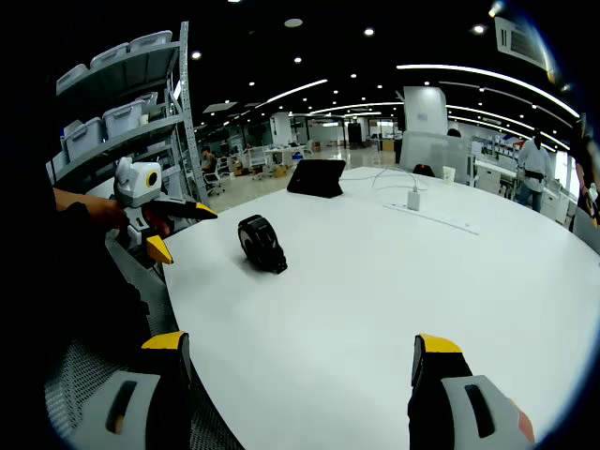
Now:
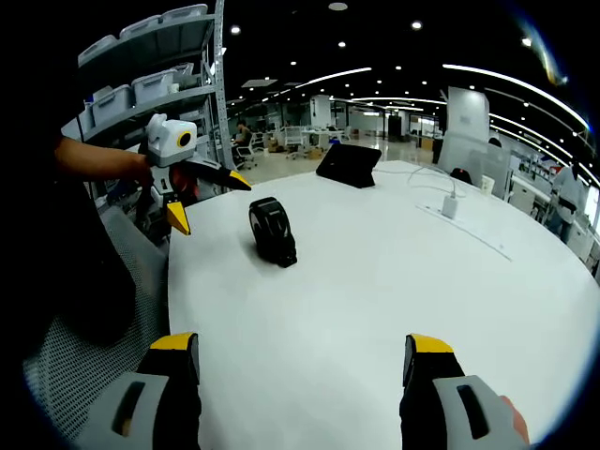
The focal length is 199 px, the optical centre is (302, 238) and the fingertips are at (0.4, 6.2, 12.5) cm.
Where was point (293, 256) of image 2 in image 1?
[283, 262]
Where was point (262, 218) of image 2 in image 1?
[253, 234]
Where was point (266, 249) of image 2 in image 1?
[259, 260]
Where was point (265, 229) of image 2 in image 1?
[257, 242]
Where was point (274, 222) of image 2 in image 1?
[264, 236]
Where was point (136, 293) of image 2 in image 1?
[148, 316]
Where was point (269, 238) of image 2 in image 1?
[260, 250]
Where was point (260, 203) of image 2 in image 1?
[248, 221]
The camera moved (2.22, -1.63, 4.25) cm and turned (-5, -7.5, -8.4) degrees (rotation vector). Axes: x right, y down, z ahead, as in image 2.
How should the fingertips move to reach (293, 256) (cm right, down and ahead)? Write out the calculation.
Same point in image 1: (283, 262)
Lens distortion: small
With the camera's turn undone = (283, 262) rotated by (5, 7.5, 8.4) degrees = (307, 243)
Parallax in x = 307 - 293 = 14 px
Pixels from centre = 307 - 302 = 5 px
Depth = (focal length × move right - pixels from centre × move ahead) / parallax = (199 × 2.22 - 5 × 4.25) / 14 = (441.78 - 21.25) / 14 = 420.53 / 14 = 30.0 cm
Right of the camera = (x - centre x) × depth / focal length = (293 - 302) × 30.0 / 199 = -1.4 cm
Down from the camera = (y - centre y) × depth / focal length = (256 - 238) × 30.0 / 199 = 2.7 cm
Offset = (right, down, depth) - fingertips = (-1.4, 2.7, 30.0) - (0.4, 6.2, 12.5) = (-1.8, -3.5, 17.5) cm
Would the fingertips close on that exact spot? no
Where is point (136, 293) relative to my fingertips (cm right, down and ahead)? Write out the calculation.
Same point in image 1: (148, 316)
Lens distortion: too large to triangulate
Depth ≈ 21.4 cm
Right of the camera ≈ -25.0 cm
Down from the camera ≈ 8.3 cm
Offset = (right, down, depth) - fingertips = (-25.0, 8.3, 21.4) - (0.4, 6.2, 12.5) = (-25.4, 2.1, 8.9) cm
Would the fingertips close on that exact spot? no
